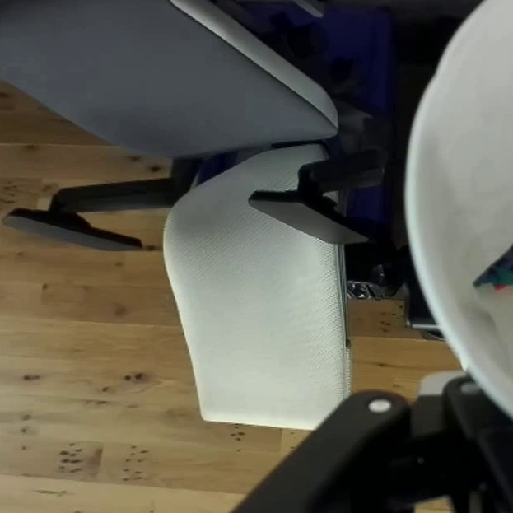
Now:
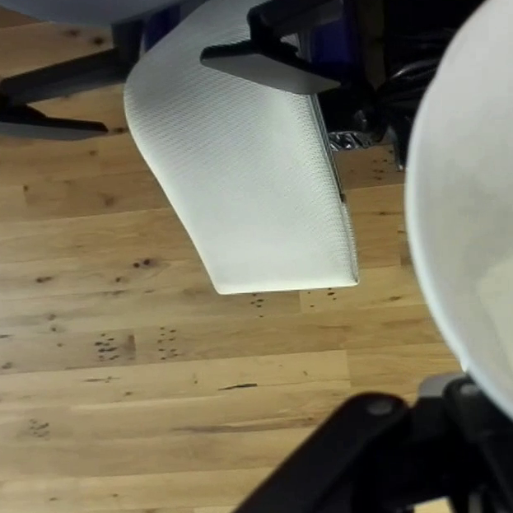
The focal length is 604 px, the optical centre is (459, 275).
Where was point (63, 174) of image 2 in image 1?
[85, 279]
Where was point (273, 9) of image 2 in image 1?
[322, 168]
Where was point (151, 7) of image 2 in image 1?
[213, 149]
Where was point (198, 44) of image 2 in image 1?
[248, 186]
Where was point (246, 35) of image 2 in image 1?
[294, 186]
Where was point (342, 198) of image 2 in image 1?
[346, 343]
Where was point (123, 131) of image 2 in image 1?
[154, 249]
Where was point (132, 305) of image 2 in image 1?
[111, 418]
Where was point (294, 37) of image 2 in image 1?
[335, 194]
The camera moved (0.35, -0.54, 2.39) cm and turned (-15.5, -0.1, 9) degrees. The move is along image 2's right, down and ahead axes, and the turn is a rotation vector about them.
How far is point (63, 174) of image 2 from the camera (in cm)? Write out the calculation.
Same point in image 1: (85, 279)
Lens distortion: small
Corrected for the turn = (85, 279) rotated by (15.5, 0.1, -9) degrees = (71, 174)
Shift in x = 71 - 63 = 8 px, too small to triangulate
Depth by eye ≈ 168.0 cm
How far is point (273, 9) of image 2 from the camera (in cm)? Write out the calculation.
Same point in image 1: (322, 168)
Lens distortion: small
Corrected for the turn = (322, 168) rotated by (15.5, 0.1, -9) degrees = (282, 13)
Shift in x = 282 - 273 = 9 px, too small to triangulate
Depth by eye ≈ 82.8 cm
